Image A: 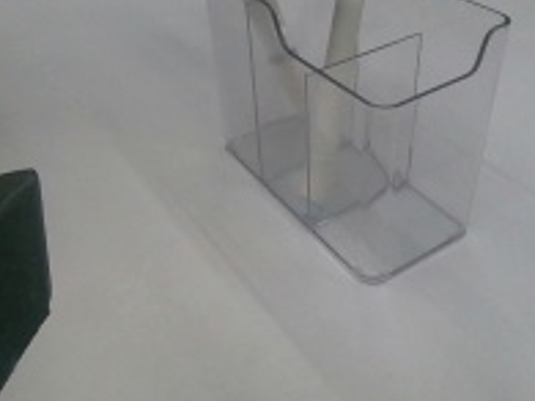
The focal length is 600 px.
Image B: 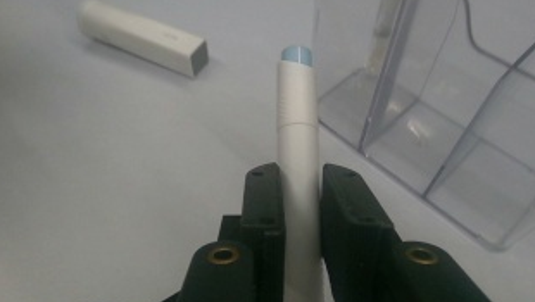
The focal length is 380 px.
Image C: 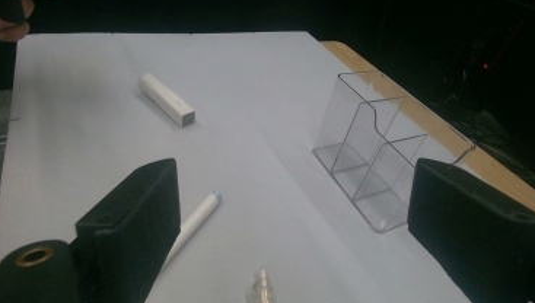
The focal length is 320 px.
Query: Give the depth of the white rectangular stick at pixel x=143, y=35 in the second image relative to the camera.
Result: around 24 cm
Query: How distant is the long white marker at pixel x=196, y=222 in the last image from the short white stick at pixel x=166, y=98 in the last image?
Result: around 17 cm
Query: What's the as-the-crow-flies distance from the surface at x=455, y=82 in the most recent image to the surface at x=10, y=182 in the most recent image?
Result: around 191 cm
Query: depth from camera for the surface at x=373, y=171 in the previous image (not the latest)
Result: around 20 cm
